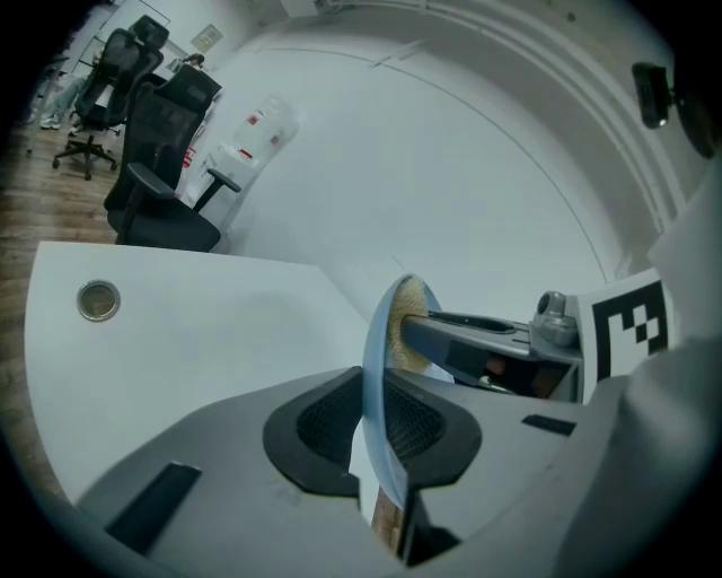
[INFO] the point at [362, 321] distance from viewpoint (cm): 77.8
[INFO] the point at [402, 326] compared to the point at [394, 194], nearer: point at [402, 326]
[INFO] estimated depth of the point at [422, 341] (cm): 12.2
[INFO] depth of the point at [279, 139] (cm): 88.6
[INFO] the point at [378, 244] range from camera (cm): 83.1
[INFO] the point at [245, 174] z distance from camera (cm): 89.2
